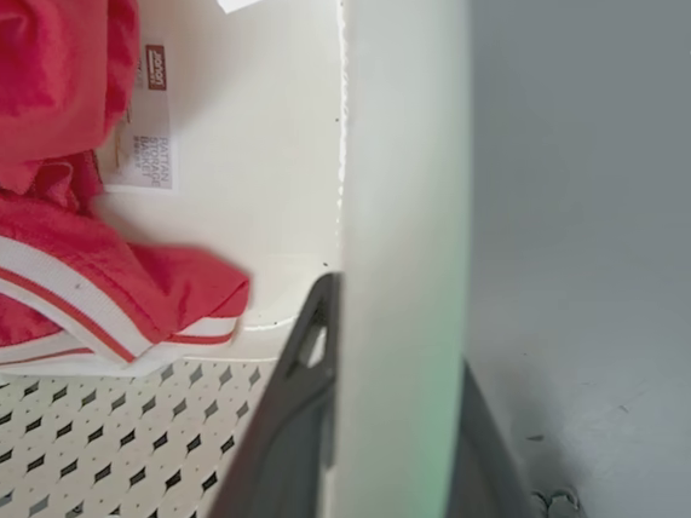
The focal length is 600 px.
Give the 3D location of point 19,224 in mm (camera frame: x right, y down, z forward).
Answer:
(-105, -11, 194)

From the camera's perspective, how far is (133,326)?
216mm

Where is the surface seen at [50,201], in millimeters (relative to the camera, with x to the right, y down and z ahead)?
(-101, -20, 206)

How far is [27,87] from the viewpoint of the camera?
0.589ft

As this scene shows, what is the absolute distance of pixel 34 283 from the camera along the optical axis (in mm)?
197

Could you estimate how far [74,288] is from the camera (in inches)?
7.89

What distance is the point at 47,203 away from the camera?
20.2 centimetres

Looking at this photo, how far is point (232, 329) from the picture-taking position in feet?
0.794

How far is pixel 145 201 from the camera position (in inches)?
9.32

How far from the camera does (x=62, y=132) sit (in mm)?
187

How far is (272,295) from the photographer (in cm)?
24.6

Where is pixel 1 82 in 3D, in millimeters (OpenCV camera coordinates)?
(-101, -52, 177)
